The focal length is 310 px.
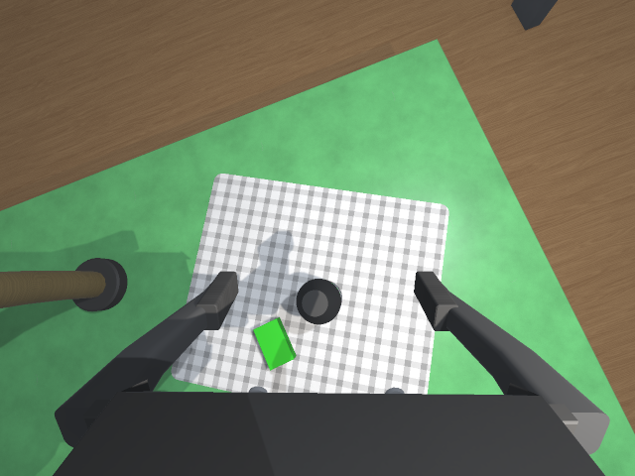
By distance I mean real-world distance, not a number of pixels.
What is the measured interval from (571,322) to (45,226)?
900 mm

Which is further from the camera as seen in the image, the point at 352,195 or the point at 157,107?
the point at 157,107

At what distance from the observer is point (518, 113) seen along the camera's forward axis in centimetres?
125.0

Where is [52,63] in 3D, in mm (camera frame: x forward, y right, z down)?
(1495, -1262, -828)

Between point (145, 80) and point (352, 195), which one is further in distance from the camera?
point (145, 80)

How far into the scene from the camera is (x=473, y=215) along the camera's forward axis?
0.509m

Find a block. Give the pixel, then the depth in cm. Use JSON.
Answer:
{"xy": [275, 343], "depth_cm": 48.0}

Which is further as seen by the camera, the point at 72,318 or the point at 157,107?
the point at 157,107

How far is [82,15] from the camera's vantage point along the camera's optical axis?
1521mm

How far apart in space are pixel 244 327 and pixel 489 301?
390 millimetres

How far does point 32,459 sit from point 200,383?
0.309 m

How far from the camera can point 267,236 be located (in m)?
0.533

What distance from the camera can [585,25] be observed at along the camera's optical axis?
1278mm

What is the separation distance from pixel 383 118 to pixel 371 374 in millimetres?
425

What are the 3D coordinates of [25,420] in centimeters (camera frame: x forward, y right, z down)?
(52.7, -49.0, 30.7)

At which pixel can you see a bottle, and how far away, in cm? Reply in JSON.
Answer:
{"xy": [318, 300], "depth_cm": 35.9}

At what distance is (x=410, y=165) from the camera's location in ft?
1.742

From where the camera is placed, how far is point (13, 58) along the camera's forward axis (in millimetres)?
1521

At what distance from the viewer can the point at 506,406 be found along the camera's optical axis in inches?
2.65
